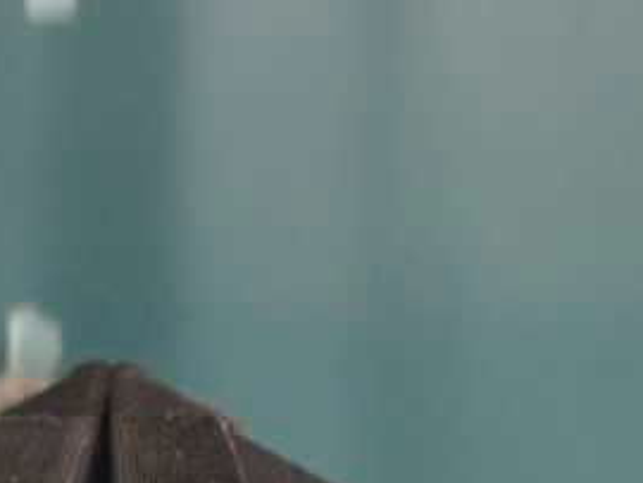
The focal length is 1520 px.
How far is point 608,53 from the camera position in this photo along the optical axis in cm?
37.6

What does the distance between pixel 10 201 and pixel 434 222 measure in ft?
0.31

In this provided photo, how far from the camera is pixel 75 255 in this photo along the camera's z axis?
1.078 feet

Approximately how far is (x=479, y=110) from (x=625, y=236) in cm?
4.4

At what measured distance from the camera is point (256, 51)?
0.36 m

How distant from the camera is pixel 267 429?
1.067 ft

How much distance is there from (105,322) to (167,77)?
0.06 meters

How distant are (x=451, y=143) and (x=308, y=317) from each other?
0.06m

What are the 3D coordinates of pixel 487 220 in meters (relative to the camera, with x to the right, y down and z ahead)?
(0.037, -0.005, 0.353)

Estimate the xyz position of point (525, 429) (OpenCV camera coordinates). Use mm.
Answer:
(44, 41, 337)

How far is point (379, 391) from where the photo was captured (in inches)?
13.10

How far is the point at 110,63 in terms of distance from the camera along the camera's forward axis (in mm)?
347

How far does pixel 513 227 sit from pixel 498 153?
0.02 metres

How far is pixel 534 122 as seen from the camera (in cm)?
36.5

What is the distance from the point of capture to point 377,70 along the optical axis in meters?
0.36

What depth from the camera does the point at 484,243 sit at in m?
0.35

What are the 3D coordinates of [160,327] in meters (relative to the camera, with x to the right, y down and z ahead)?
(-0.035, 0.018, 0.327)

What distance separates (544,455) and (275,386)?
6.1cm
